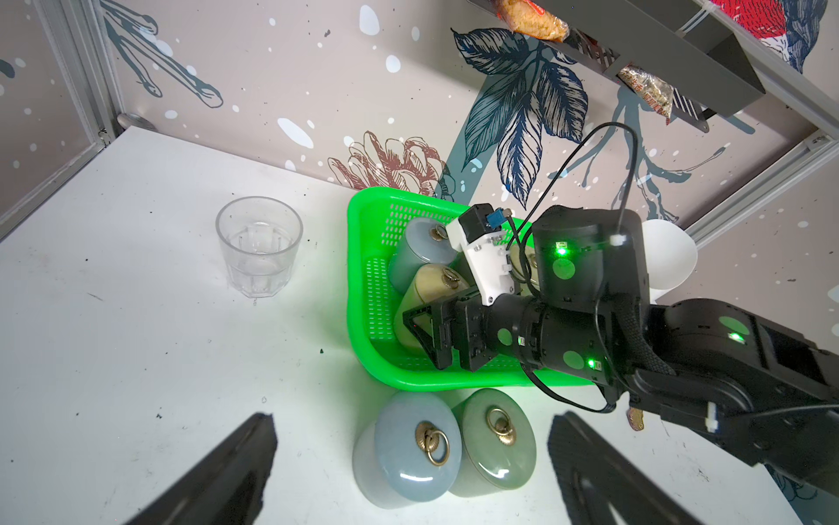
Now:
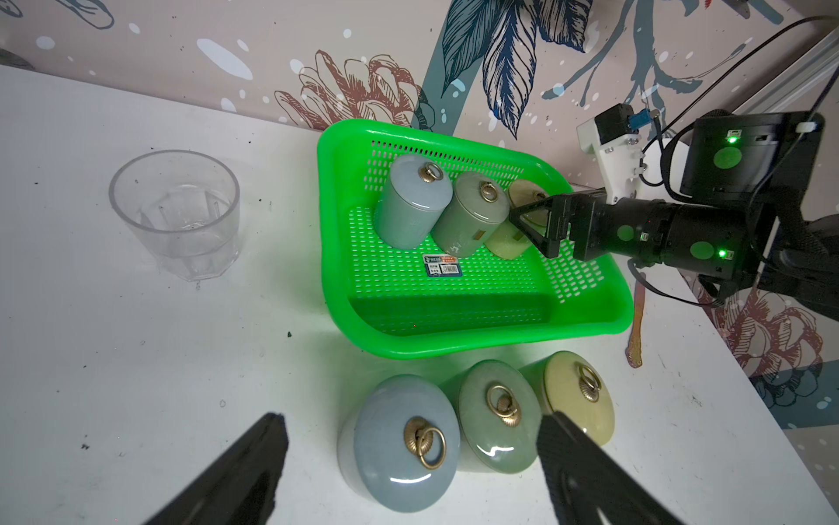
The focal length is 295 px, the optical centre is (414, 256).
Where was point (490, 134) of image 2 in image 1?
[502, 203]
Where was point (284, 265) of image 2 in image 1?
[322, 294]
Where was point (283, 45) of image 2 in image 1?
[341, 125]
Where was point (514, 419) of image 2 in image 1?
[510, 439]
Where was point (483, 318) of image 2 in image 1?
hidden
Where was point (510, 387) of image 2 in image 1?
[507, 412]
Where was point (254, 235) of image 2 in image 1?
[301, 267]
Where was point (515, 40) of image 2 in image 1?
[524, 132]
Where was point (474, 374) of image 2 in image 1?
[476, 398]
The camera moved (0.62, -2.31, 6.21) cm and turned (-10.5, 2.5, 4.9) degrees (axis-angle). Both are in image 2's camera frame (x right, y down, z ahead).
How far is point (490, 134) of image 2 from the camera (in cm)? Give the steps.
Match in image 1: (502, 203)
Lens distortion: small
Corrected for the turn = (502, 203) rotated by (10.5, -2.5, -4.9) degrees = (485, 138)
Shift in x = 485 - 490 = -5 px, too small to triangulate
Depth by eye ≈ 56.0 cm
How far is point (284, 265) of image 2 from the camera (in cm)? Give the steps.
Match in image 1: (322, 294)
Lens distortion: small
Corrected for the turn = (322, 294) rotated by (10.5, -2.5, -4.9) degrees = (310, 248)
Shift in x = 310 - 284 = 26 px
Pixels from centre = 310 - 414 = -104 px
Depth = (focal length × move right - pixels from centre × move ahead) / shift = (295 × 0.62 - (-104) × 6.21) / 26 = (182.9 - (-645.84)) / 26 = 828.74 / 26 = 31.9 cm
